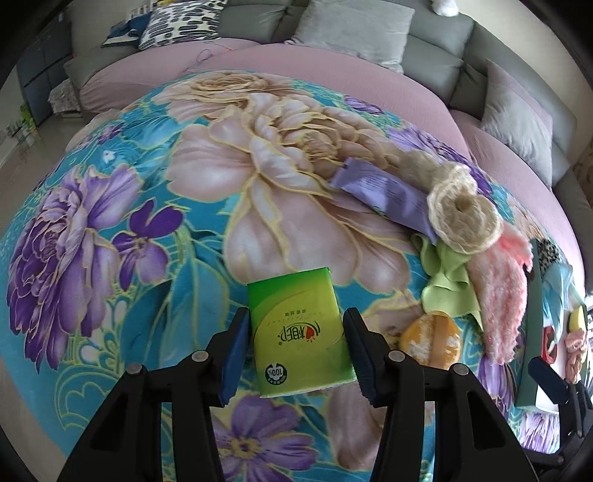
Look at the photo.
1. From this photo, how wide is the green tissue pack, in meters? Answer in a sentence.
Edge to edge, the green tissue pack spans 0.045 meters.
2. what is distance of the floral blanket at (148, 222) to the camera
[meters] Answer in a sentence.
The floral blanket sits 0.150 meters from the camera.
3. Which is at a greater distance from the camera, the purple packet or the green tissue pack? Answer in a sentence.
Between the purple packet and the green tissue pack, the more distant from the lens is the purple packet.
